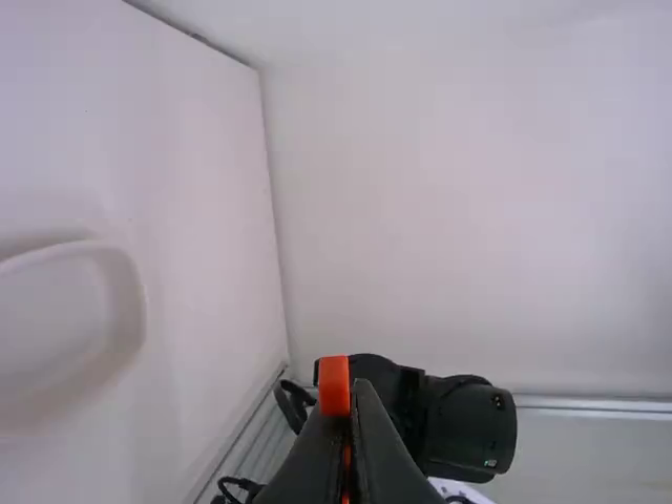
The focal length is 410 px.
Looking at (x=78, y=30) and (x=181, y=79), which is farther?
(x=181, y=79)

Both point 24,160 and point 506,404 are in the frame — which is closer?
point 506,404

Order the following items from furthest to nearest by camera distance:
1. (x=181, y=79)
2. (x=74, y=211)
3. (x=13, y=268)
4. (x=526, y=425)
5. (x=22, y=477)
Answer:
(x=526, y=425) > (x=181, y=79) > (x=74, y=211) > (x=22, y=477) > (x=13, y=268)

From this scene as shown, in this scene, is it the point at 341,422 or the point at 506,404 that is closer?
the point at 341,422

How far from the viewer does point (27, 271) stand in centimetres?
36.0

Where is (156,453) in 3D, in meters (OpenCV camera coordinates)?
(-0.244, 0.256, 0.526)

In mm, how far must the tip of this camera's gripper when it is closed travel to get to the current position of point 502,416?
209

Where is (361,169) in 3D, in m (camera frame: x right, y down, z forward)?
(0.037, -0.195, 0.925)

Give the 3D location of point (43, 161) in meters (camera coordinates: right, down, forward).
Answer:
(-0.284, -0.089, 0.382)

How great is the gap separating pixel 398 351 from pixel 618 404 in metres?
0.498

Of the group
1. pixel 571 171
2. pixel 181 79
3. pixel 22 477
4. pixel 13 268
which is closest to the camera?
pixel 13 268

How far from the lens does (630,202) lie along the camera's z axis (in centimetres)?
83.5

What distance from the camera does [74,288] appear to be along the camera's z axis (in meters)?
0.407

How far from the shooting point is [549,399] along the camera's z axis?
923 mm

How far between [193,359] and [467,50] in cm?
78.1

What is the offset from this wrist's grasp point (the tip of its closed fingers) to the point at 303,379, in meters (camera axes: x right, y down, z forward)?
(-0.107, 0.285, 0.964)

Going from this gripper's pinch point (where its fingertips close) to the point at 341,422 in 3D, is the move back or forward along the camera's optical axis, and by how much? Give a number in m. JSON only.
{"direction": "back", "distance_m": 0.019}

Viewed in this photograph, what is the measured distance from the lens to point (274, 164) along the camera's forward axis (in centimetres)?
96.3

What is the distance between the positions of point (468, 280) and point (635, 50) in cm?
55.0

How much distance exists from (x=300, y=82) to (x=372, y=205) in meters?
0.317

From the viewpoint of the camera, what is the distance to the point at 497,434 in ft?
0.853

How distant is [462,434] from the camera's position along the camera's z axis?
0.263m

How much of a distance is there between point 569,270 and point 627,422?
366mm

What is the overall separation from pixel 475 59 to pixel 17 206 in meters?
0.815

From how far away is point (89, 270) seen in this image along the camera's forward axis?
424 millimetres

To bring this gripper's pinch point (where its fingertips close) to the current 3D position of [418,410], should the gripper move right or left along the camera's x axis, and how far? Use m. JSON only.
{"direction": "right", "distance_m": 0.048}

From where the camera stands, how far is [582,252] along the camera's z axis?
87.4 centimetres
